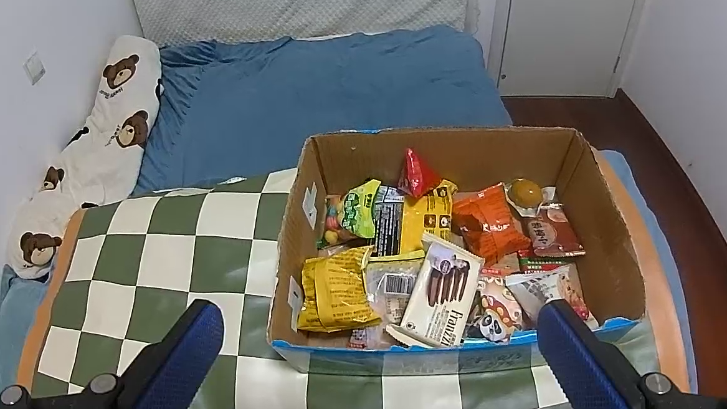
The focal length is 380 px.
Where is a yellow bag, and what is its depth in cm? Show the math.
Location: (336, 290)
Endpoints: (329, 254), (338, 331)
Size in pixels = sqrt((338 - 329)**2 + (331 - 254)**2) = 78 px
Real size ~ 7.5 cm
Depth = focal length * real size / size in pixels = 380 * 7.5 / 78 = 36.5 cm
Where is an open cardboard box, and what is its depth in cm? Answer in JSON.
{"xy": [607, 228], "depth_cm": 36.2}
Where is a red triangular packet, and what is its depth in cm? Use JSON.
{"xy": [418, 172], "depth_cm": 44.4}
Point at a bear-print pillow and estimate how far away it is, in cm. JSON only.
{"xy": [108, 134], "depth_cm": 106.6}
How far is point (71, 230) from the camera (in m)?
0.472
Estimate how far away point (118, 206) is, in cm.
48.7
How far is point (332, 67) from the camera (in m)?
1.393
